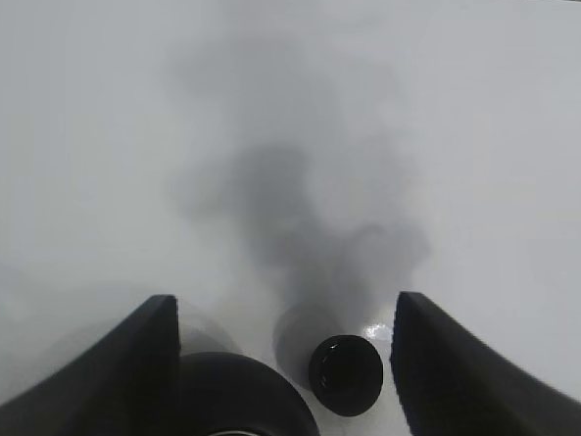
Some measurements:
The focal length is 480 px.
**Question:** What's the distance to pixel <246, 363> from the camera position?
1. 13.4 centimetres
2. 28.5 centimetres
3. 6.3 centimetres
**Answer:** 2. 28.5 centimetres

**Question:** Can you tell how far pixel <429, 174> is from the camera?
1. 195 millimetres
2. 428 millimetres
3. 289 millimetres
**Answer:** 2. 428 millimetres

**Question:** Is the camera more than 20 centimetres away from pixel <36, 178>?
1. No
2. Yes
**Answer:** 2. Yes

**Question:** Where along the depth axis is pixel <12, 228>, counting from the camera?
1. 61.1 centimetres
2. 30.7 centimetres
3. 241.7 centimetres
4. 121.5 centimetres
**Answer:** 2. 30.7 centimetres

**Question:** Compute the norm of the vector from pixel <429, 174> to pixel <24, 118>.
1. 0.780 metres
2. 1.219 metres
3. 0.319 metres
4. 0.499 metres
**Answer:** 3. 0.319 metres

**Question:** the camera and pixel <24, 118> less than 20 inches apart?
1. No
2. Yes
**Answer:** 2. Yes

